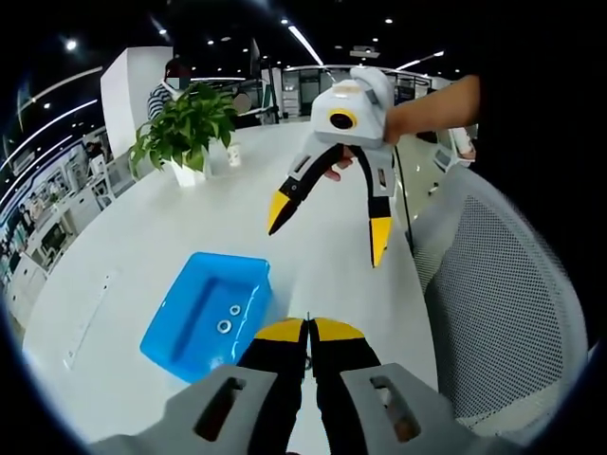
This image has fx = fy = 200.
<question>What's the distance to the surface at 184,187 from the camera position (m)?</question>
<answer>Somewhere near 0.602 m.</answer>
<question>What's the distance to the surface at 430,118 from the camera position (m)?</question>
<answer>Somewhere near 0.215 m.</answer>
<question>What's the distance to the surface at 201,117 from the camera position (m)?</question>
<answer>Somewhere near 0.458 m.</answer>
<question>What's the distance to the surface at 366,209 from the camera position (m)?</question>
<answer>Somewhere near 0.413 m.</answer>
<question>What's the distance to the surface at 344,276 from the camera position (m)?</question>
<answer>Somewhere near 0.279 m.</answer>
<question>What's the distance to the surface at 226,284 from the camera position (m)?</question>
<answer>Somewhere near 0.273 m.</answer>
